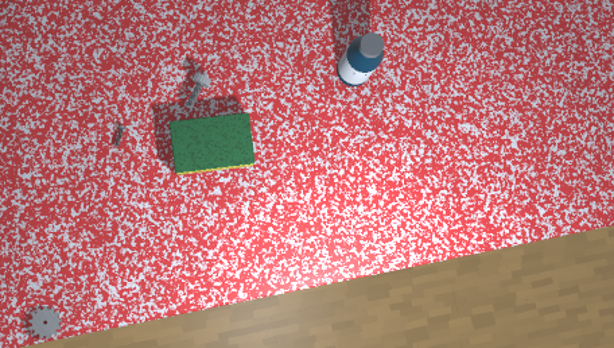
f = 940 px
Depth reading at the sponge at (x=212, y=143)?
Around 4.1 ft.

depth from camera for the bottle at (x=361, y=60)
Estimated at 3.9 ft.

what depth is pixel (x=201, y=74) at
About 4.1 ft.

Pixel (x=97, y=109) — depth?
I'd say 4.1 ft.

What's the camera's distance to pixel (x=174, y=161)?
Looks like 4.1 ft.

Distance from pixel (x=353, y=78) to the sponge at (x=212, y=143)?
Roughly 0.7 ft.

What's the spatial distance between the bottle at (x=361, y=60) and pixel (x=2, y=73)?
It's about 1.6 ft.

